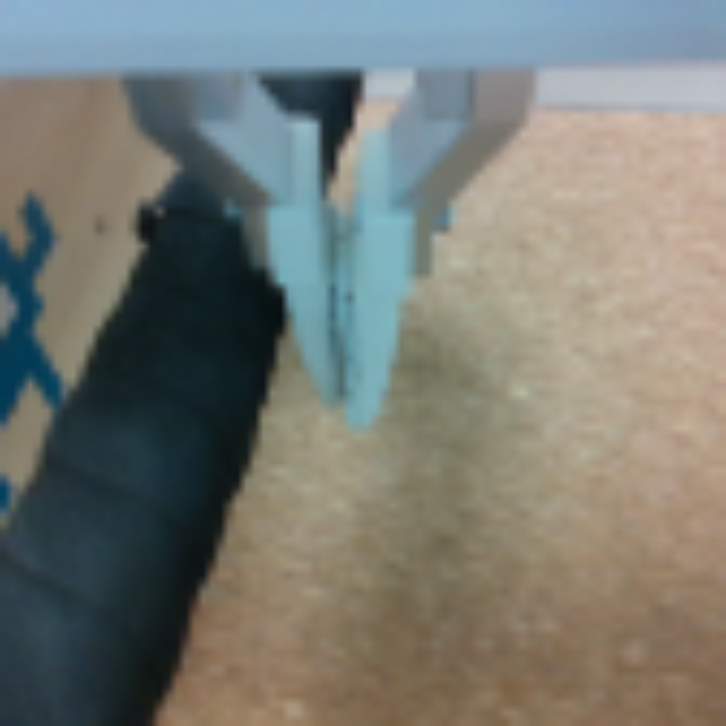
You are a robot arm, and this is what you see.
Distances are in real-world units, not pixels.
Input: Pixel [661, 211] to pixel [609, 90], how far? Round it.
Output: 8 cm
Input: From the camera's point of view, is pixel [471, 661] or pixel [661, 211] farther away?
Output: Pixel [661, 211]
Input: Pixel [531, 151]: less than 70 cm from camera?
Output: Yes
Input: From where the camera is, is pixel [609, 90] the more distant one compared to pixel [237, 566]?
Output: Yes
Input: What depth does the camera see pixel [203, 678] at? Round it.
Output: 28 cm
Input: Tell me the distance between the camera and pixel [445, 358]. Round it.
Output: 35 cm
